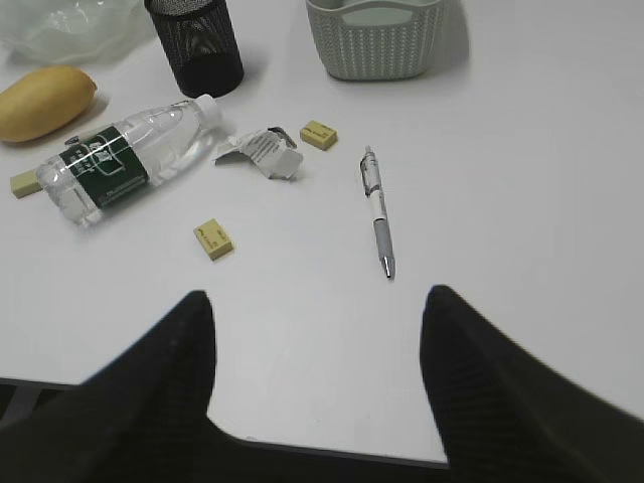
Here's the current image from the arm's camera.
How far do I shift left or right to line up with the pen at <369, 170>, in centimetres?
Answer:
right by 5.2
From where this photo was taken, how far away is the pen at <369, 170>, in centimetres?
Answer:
45.4
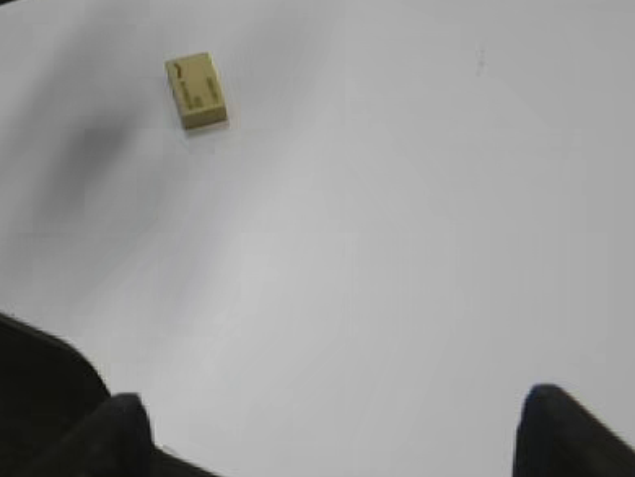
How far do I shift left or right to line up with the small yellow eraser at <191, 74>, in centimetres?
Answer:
left by 6.3
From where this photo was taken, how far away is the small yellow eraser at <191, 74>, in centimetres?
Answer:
36.7
